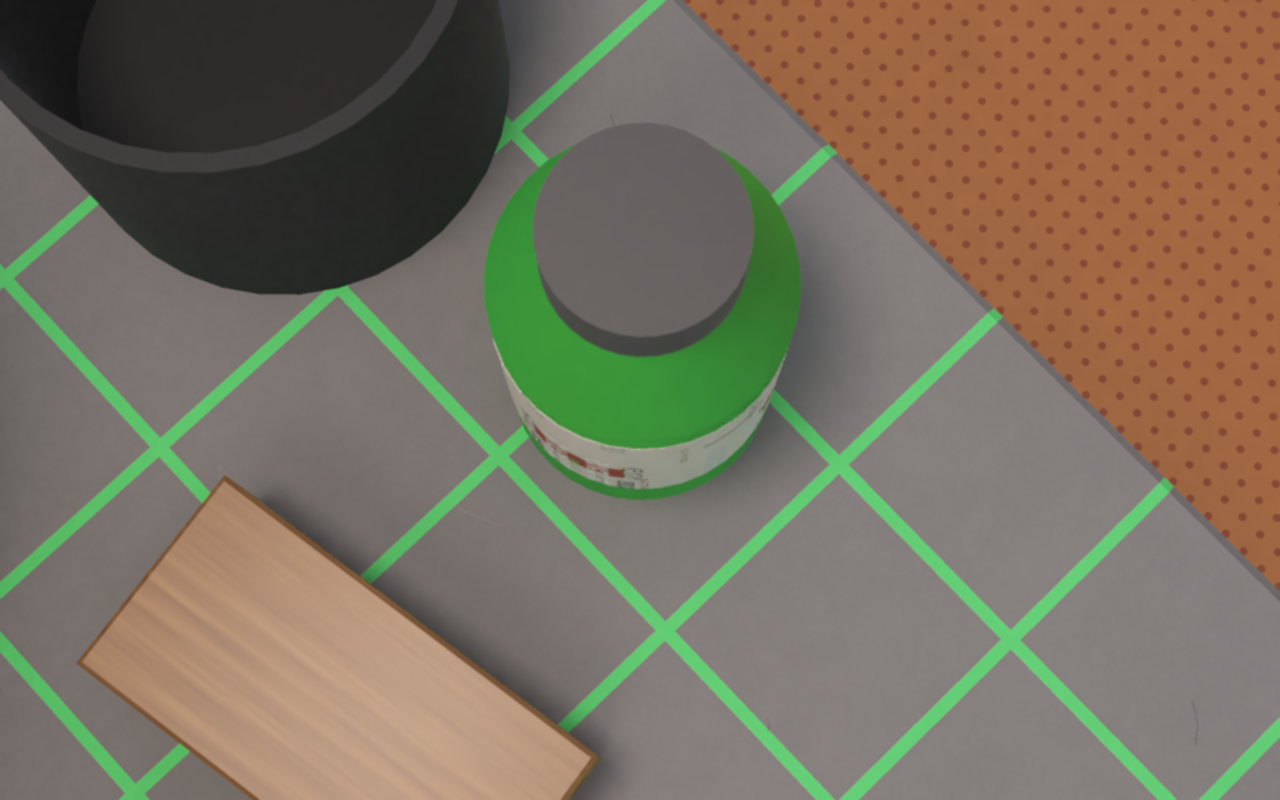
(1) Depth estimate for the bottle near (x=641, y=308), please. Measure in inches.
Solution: It's roughly 10.4 in from the lens.
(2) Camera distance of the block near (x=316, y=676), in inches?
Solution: Roughly 12.6 in from the viewpoint.
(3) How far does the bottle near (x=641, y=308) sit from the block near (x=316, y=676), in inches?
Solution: About 3.8 in, straight-line.
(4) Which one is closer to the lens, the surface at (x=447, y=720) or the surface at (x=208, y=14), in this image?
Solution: The surface at (x=447, y=720) is closer.
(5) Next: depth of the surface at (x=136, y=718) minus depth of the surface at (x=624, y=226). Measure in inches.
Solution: It's 3.3 in deeper.
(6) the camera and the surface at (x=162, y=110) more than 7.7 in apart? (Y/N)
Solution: Y
